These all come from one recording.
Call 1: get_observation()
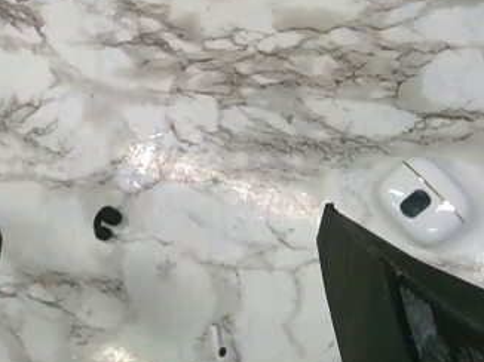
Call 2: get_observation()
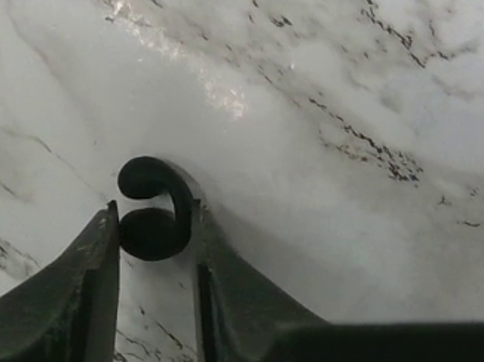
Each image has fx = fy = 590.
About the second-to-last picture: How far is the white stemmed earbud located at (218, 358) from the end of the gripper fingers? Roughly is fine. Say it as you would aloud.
twenty-seven centimetres
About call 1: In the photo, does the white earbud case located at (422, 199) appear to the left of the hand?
no
